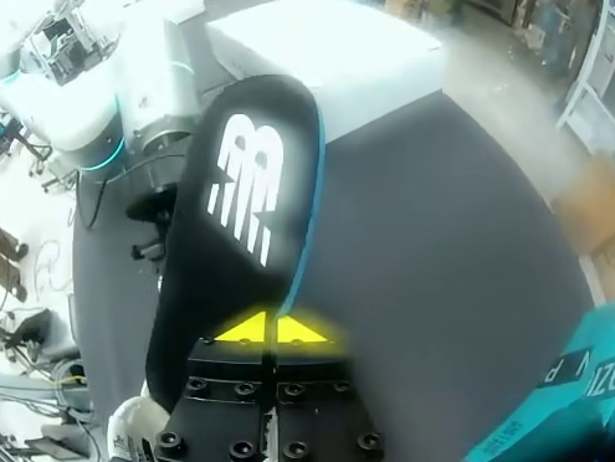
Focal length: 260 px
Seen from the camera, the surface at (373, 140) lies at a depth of 34.0 cm.
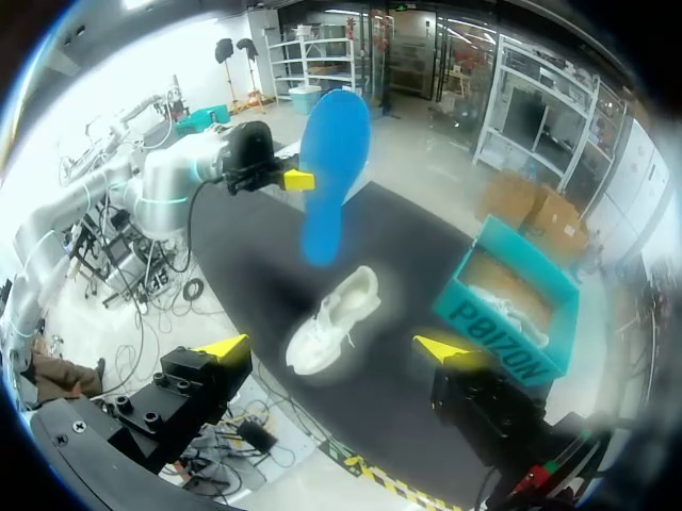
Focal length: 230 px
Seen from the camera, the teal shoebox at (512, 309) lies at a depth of 40.7 cm.
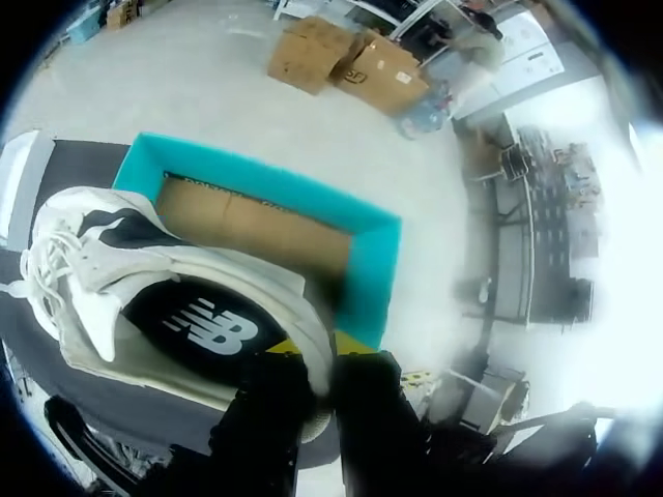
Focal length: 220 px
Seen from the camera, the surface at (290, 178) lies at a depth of 26.7 cm.
